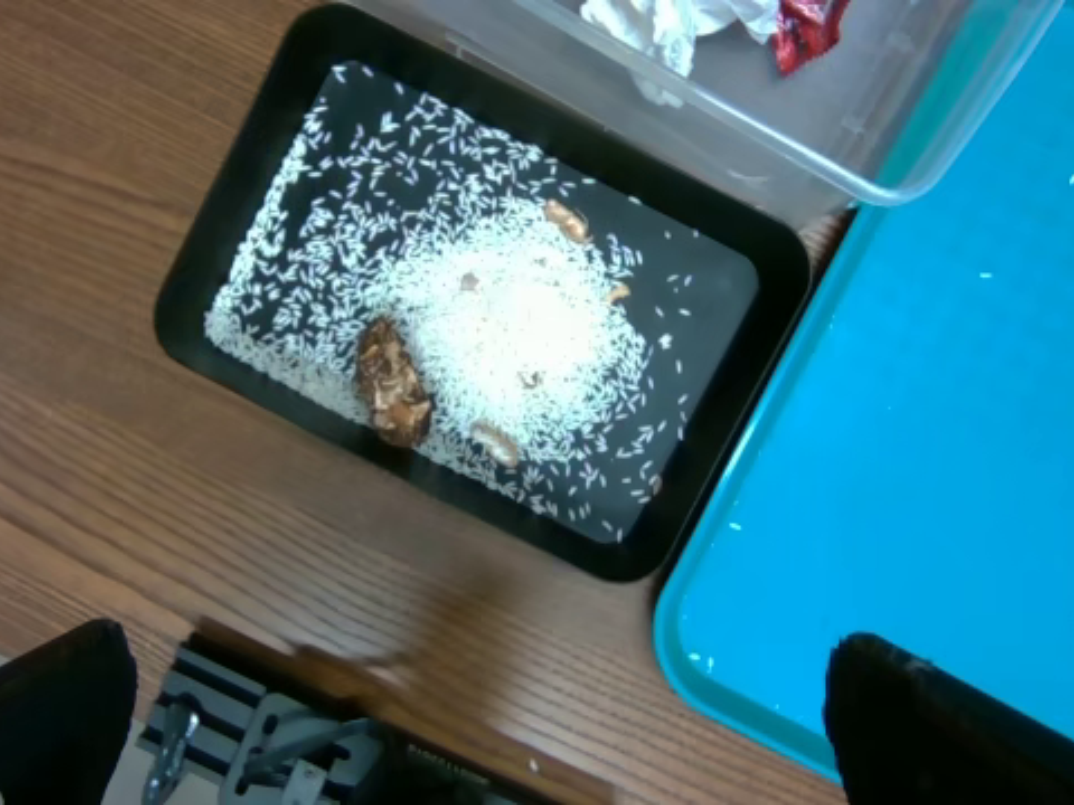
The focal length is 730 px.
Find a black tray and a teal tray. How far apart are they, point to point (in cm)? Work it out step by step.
Black tray: at (334, 36), depth ≈ 35.4 cm
Teal tray: at (952, 513), depth ≈ 37.0 cm
Gap in the image plane ≈ 39.2 cm
Depth gap = 37.0 − 35.4 = 1.6 cm
Total distance = √(gap in the image plane² + depth gap²) = √(39.2² + 1.6²) = 39.2 cm
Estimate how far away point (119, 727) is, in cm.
9.3
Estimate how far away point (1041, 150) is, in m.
0.361
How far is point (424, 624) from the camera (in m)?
0.383
